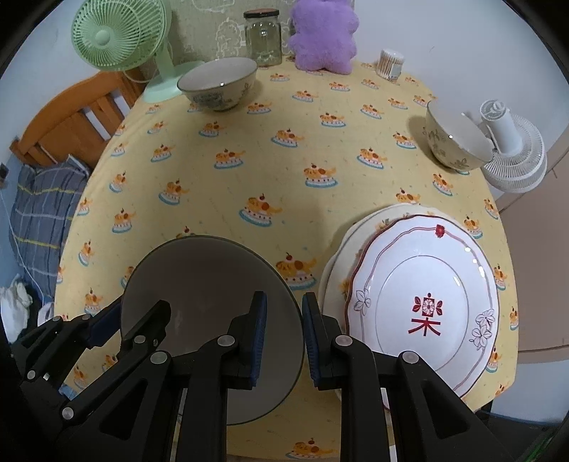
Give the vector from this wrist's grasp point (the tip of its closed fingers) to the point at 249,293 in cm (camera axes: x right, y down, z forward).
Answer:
(-2.1, -0.6, 0.2)

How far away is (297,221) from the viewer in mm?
224

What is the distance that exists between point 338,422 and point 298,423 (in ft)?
0.126

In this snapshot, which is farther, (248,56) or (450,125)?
(248,56)

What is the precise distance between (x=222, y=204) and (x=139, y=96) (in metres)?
0.529

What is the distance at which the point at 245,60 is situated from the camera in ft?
0.845

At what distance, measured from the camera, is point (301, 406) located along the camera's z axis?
0.522 feet

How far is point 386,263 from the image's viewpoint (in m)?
0.167

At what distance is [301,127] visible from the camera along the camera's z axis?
277 millimetres

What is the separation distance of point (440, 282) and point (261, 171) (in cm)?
23.0

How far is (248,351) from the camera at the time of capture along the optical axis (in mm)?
74

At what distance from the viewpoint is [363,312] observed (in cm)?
14.7

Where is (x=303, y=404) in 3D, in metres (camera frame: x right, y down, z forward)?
(0.019, 0.146, 0.160)

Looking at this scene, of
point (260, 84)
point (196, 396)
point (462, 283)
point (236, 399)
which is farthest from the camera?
point (260, 84)

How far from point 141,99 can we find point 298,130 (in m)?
0.394

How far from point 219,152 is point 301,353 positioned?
9.95 inches

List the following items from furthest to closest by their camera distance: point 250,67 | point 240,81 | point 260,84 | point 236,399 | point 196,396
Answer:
1. point 260,84
2. point 250,67
3. point 240,81
4. point 236,399
5. point 196,396

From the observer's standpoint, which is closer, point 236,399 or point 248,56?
point 236,399

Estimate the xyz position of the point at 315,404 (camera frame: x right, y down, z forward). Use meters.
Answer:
(0.030, 0.148, 0.159)

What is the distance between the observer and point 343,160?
0.833ft

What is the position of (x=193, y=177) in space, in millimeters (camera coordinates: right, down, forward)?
(-111, -83, 249)

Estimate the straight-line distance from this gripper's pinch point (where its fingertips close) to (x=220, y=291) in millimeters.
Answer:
43

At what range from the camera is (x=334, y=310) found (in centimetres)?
15.2

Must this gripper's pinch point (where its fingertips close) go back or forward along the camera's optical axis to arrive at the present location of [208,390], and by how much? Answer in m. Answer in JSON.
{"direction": "back", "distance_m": 0.076}

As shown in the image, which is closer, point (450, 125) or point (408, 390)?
point (408, 390)

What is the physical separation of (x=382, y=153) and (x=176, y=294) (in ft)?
0.951

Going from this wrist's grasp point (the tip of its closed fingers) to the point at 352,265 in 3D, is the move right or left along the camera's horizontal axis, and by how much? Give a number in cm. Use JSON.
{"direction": "right", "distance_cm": 5.3}
